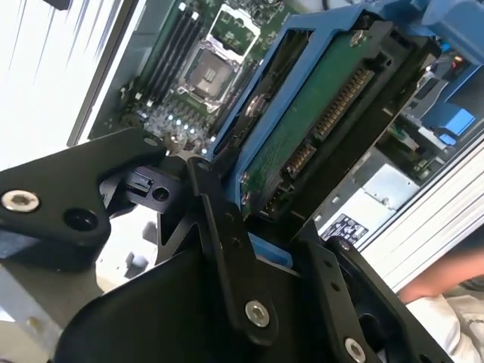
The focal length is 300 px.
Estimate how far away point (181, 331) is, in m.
0.06
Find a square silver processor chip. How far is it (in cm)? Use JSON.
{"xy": [210, 75], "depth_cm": 48.0}
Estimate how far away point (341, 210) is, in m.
0.41
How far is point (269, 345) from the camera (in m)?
0.06
